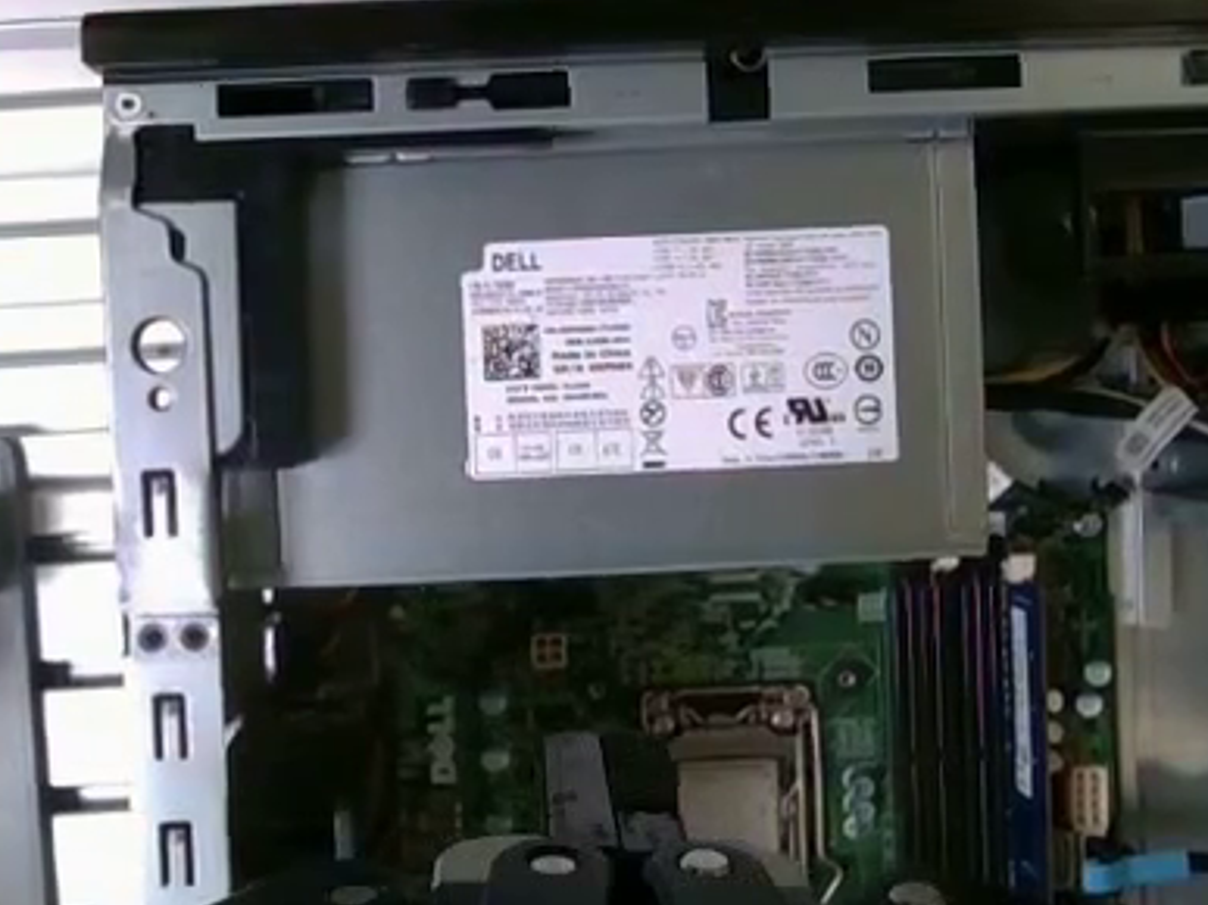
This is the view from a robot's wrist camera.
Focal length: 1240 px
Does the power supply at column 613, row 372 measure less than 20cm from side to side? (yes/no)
Yes

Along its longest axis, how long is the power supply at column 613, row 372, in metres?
Approximately 0.120m

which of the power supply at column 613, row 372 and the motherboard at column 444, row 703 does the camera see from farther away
The motherboard

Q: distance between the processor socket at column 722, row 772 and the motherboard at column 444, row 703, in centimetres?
Approximately 8.5cm

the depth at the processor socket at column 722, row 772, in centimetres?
Approximately 36.5cm

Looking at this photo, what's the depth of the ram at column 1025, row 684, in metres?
Approximately 0.346m

